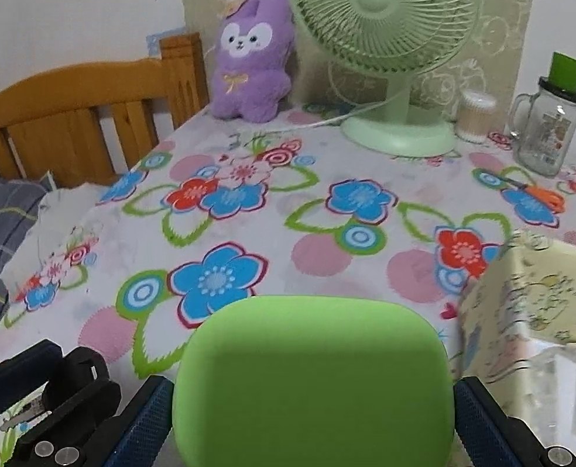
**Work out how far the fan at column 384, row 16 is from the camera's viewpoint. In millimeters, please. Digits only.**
323

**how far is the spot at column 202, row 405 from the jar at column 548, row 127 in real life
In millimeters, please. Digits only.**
532

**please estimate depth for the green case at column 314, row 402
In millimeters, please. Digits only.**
97

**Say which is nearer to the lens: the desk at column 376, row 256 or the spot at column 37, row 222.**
desk at column 376, row 256

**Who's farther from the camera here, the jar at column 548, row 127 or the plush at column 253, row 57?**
plush

